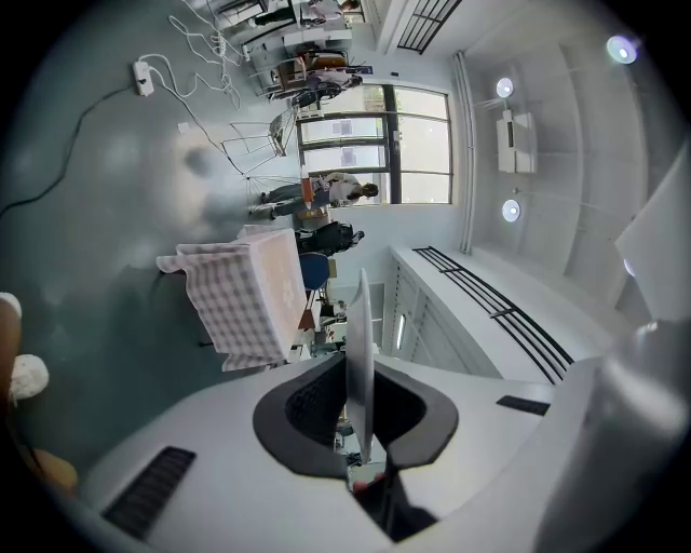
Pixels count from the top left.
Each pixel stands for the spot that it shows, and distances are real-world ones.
measured distance the point at (275, 219) to the point at (383, 187) = 10.2 feet.
the point at (474, 189) range from camera = 11.0 feet.
the point at (252, 347) distance from lens = 2.3 feet.
